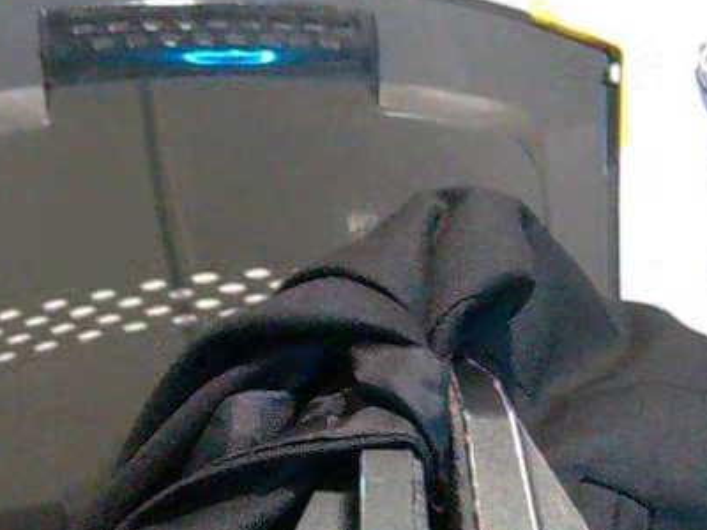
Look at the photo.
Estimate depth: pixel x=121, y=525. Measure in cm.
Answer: ~9.5 cm
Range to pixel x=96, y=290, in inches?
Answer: ~13.1 in
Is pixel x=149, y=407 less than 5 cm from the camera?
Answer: no
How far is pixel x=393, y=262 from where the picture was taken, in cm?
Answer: ~11.5 cm
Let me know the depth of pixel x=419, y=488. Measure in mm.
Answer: ~77 mm
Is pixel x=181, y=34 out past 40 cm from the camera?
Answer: no
